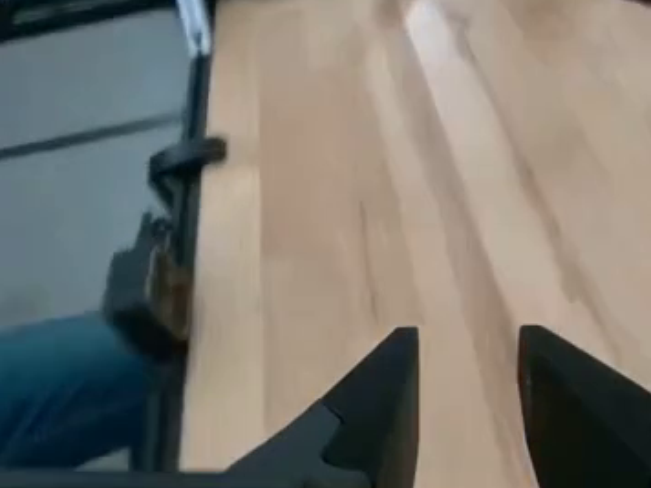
Along the camera's viewing axis, the point at 406,194 is 39.8 centimetres out.
Seen from the camera, of the point at 394,311 and the point at 8,348 the further one is the point at 8,348.
The depth of the point at 178,211 is 44.5 centimetres.
The point at 178,211 lies at a distance from the point at 8,348 of about 33.6 centimetres.
The estimated depth of the point at 368,229 from the camera is 38.6 centimetres.
